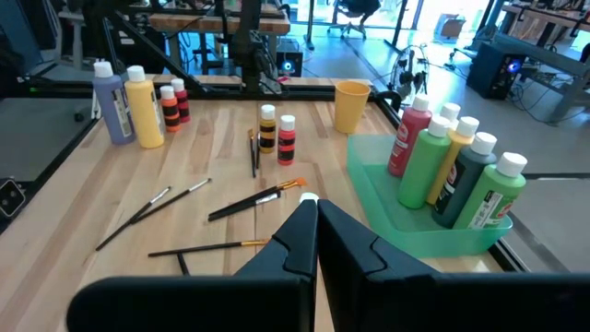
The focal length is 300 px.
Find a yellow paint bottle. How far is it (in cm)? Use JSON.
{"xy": [462, 135], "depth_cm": 44.7}
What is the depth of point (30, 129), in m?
2.14
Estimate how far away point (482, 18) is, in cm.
361.1
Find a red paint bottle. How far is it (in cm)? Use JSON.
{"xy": [286, 153], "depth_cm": 58.2}
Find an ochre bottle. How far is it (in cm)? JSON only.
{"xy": [267, 110], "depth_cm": 58.4}
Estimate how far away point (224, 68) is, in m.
2.94
